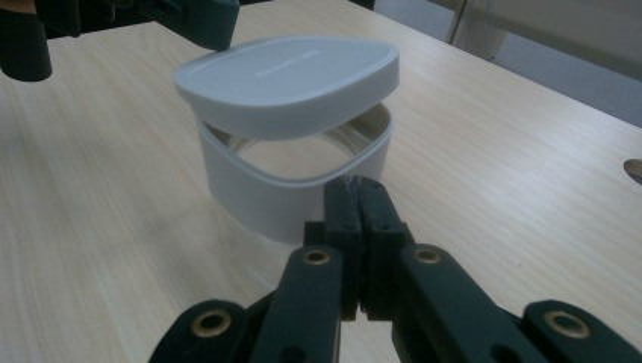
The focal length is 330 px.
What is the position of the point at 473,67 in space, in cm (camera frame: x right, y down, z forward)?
(20.1, -15.2, 42.8)

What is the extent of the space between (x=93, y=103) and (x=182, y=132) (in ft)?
0.33

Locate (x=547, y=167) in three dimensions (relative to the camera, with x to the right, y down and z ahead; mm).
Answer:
(206, -14, 295)

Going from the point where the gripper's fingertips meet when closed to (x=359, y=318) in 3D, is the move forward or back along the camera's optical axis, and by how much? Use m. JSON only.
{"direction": "forward", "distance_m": 0.072}

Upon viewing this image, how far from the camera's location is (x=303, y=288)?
62 millimetres

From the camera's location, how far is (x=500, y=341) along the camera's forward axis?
0.05m

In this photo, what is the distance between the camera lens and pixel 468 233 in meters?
0.23

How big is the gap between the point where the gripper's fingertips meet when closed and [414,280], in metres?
0.05

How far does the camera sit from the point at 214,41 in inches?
5.87

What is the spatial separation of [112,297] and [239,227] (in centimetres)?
8.1

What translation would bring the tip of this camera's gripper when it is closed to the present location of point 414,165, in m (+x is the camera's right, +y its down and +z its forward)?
(0.072, -0.023, 0.168)

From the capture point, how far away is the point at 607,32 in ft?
4.01

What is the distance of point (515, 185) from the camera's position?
0.27 m

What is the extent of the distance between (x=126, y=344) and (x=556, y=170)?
35.0 centimetres

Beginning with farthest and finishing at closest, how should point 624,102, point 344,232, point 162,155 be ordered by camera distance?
point 624,102 > point 162,155 > point 344,232

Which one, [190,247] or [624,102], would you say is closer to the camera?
[190,247]

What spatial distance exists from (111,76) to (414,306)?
387 millimetres

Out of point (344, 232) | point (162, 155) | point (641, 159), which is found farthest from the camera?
point (641, 159)

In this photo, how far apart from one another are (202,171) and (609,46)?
1.62 m

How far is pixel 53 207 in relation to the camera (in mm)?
221

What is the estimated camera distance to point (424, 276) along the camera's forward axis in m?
0.06

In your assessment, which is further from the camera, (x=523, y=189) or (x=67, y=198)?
(x=523, y=189)

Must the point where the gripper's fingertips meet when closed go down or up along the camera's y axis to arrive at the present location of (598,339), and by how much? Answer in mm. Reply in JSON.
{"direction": "down", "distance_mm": 16}

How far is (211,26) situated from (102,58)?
0.30m

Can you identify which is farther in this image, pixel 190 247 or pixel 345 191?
pixel 190 247

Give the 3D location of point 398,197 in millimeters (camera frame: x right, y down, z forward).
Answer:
(61, 11, 253)

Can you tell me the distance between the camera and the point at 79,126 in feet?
0.92
